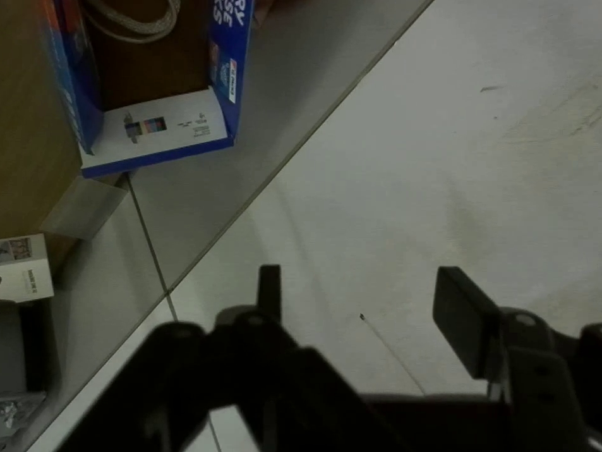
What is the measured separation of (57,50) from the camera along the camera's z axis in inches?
14.19

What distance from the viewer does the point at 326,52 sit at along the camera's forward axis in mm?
553

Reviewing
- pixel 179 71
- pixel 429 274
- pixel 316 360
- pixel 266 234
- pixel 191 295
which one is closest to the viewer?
pixel 316 360

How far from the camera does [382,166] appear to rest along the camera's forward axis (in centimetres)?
47.2

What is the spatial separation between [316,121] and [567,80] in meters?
0.253

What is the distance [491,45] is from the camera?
1.390ft

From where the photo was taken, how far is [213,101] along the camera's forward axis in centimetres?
50.8

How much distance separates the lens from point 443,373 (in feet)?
1.291

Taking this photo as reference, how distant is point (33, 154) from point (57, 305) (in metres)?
0.355

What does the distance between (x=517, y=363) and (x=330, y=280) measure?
1.271 ft

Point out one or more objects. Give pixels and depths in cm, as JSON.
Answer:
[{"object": "blue snack box", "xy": [227, 56], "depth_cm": 46.1}]

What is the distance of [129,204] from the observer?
790mm

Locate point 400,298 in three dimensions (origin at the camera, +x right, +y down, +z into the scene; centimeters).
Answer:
(9.1, 6.7, 43.2)

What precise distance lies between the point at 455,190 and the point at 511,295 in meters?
0.102

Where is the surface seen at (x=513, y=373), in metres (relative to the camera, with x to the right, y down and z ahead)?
(0.043, 0.030, 0.096)

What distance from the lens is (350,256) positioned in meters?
0.476

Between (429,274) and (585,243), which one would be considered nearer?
(585,243)

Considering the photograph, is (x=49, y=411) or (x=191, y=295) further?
(x=49, y=411)
